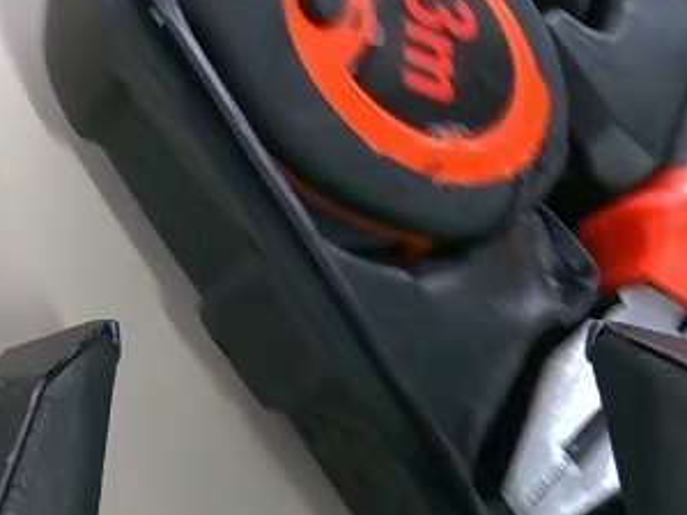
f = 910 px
**Question:** Is the camera closer to the spot at (600, 189) than to the tape measure at (414, 51)? Reply YES or NO.
**Answer:** NO.

**Question:** How far away from the viewer does the spot at (175, 65) sit? Answer in a sentence.
**Answer:** Measured from the camera, the spot at (175, 65) is 11 cm away.

**Question:** the depth at the spot at (435, 143)? Answer in a sentence.
**Answer:** Relative to the camera, the spot at (435, 143) sits at a depth of 13 cm.

**Question:** Report the point-to-point distance between the tape measure at (414, 51) and the spot at (81, 219). Answer in a sentence.
**Answer:** A straight line from the tape measure at (414, 51) to the spot at (81, 219) would be 5 cm long.

**Question:** What's the z-distance of the spot at (81, 219) from the camera? Answer in a sentence.
**Answer:** In this image, the depth of the spot at (81, 219) is roughly 13 cm.

**Question:** I'd like to know the distance between the spot at (189, 465) and the spot at (600, 189). Answer in a sentence.
**Answer:** The spot at (189, 465) and the spot at (600, 189) are 8 cm apart.

**Question:** camera to the spot at (189, 465) distance pls
Answer in a sentence.
**Answer:** In this image, the depth of the spot at (189, 465) is roughly 12 cm.

**Question:** The spot at (435, 143) from the spot at (175, 65), distance? Answer in a sentence.
**Answer:** As the crow flies, the spot at (435, 143) to the spot at (175, 65) is 4 cm.

